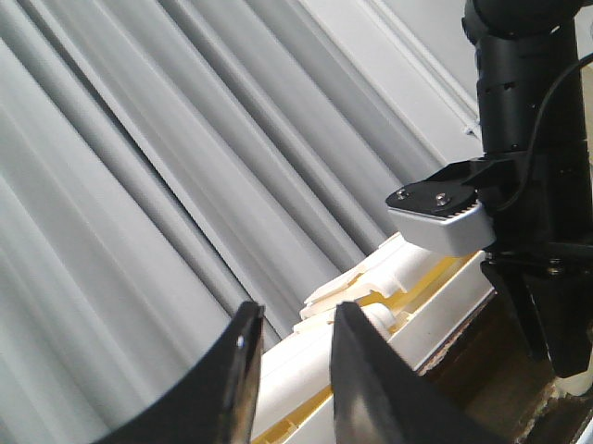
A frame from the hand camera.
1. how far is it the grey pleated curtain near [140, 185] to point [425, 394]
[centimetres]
85.6 cm
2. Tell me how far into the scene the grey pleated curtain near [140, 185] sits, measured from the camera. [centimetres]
86.7 cm
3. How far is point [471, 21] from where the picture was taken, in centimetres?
25.3 cm
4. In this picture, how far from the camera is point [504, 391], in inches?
12.9 in
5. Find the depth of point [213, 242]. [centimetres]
85.2 cm
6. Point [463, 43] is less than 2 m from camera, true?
yes
